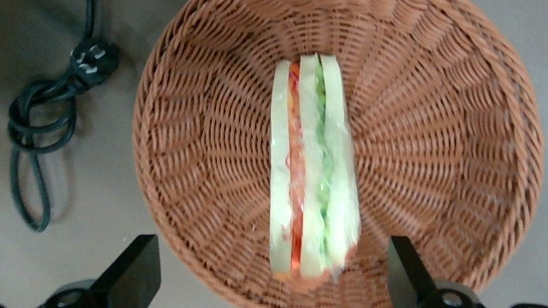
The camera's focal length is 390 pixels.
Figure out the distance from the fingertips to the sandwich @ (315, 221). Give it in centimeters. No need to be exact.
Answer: roughly 6 centimeters
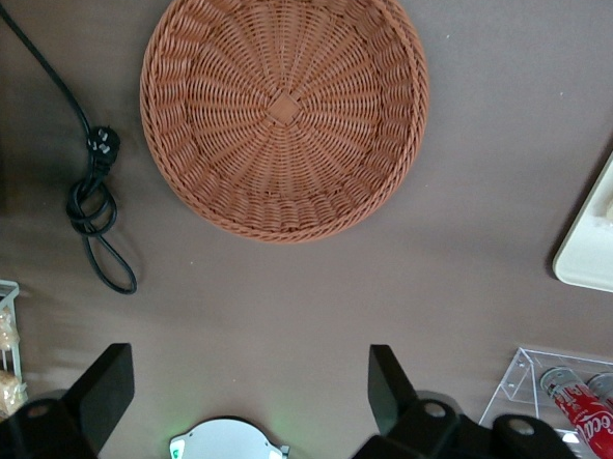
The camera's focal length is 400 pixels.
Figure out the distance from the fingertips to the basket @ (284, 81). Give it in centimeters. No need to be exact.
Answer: roughly 34 centimeters
